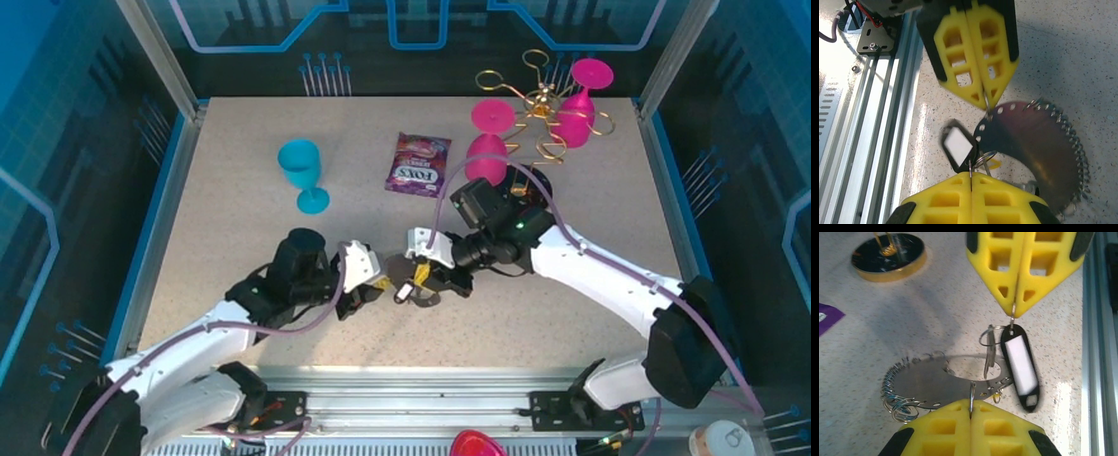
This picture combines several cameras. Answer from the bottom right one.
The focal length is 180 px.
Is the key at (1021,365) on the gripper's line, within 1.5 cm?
no

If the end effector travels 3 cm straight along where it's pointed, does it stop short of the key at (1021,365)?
no

